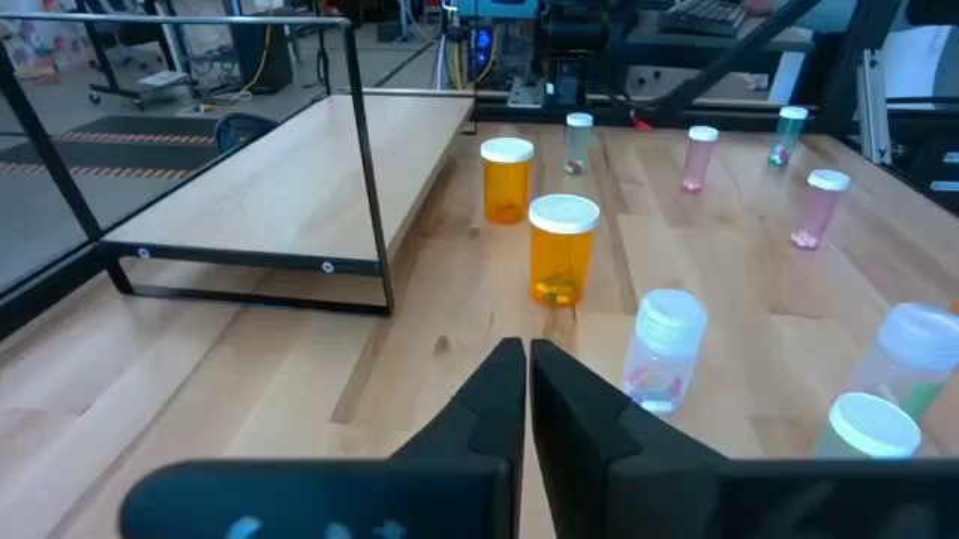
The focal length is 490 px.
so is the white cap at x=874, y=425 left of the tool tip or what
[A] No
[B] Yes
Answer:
A
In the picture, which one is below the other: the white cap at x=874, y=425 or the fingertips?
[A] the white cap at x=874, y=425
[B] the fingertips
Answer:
A
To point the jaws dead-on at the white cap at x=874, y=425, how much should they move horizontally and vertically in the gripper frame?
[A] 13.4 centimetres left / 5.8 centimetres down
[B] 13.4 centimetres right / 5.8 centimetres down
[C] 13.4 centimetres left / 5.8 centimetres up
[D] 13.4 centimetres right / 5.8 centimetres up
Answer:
B
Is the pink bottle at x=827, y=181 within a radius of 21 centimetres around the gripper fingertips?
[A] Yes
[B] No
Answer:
B
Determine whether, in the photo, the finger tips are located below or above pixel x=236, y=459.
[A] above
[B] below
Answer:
A
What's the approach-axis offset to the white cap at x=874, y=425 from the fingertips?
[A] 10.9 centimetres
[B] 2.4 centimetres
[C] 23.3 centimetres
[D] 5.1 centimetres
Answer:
D
